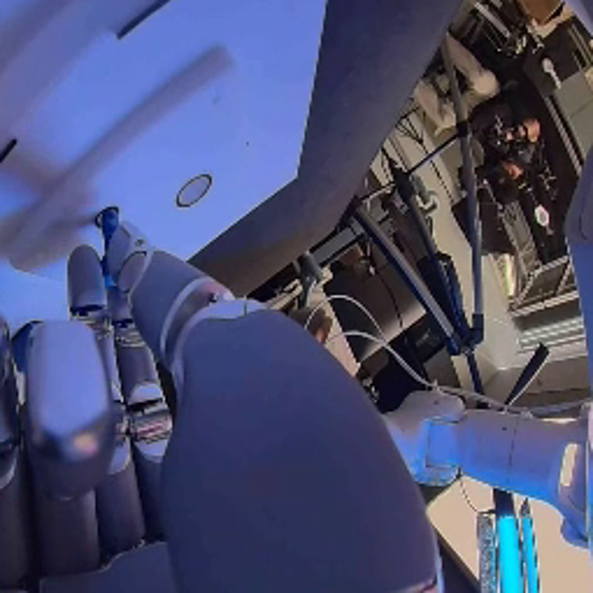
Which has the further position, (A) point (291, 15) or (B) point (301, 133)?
(B) point (301, 133)

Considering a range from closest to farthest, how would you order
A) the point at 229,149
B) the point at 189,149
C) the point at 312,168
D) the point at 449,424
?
the point at 189,149
the point at 229,149
the point at 312,168
the point at 449,424

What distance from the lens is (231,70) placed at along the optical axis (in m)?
0.115

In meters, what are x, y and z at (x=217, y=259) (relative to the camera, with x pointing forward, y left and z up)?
(0.314, 0.079, 0.031)

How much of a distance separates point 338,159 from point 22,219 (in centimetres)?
27.8

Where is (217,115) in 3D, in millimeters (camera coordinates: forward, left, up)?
(129, 31, 65)

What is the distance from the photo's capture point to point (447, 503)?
2345mm

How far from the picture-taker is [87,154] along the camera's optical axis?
0.300 feet

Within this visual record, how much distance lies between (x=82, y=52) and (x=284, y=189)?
9.17 inches

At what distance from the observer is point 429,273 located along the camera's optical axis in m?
0.743

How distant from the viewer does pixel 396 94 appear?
0.263 m

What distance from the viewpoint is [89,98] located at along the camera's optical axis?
76 millimetres

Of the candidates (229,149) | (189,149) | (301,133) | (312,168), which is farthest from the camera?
(312,168)

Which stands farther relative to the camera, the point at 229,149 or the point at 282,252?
the point at 282,252

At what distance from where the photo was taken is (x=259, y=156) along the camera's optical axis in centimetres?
19.4

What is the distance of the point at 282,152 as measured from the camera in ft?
0.698

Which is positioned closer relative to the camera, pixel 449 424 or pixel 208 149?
pixel 208 149

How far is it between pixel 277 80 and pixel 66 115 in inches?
3.88

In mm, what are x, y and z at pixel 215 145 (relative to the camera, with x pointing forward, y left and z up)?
(145, 37, 60)

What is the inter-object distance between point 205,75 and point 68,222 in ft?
0.239

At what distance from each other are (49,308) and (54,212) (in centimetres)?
7.3

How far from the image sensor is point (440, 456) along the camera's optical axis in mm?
440

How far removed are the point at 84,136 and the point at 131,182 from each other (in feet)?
0.105
